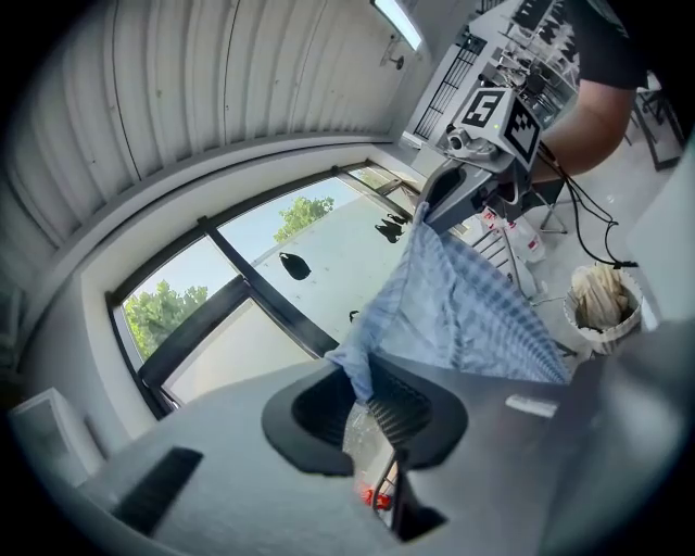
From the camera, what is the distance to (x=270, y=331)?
0.886 metres

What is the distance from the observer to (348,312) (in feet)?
3.519

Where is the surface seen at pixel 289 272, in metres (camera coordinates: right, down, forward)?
(-0.434, -0.014, 1.087)

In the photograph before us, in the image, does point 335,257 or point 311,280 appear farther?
point 335,257

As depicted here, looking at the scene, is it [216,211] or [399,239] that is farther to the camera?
[399,239]

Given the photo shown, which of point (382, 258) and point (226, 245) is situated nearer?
point (226, 245)

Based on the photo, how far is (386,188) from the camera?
2.127m

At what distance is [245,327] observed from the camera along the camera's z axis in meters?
0.847

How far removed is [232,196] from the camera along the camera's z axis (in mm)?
1086

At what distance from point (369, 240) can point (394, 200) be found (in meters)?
1.054

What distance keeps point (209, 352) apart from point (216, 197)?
42.66 inches

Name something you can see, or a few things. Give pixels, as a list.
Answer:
- blue cloth (457, 304)

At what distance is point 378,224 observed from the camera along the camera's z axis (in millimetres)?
1682

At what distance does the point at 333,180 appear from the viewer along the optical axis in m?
1.922

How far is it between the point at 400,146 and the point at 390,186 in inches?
71.10

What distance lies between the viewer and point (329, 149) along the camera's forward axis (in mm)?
1633

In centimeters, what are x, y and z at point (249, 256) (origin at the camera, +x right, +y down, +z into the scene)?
(-72.9, -12.2, 104.4)

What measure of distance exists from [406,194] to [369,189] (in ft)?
2.925
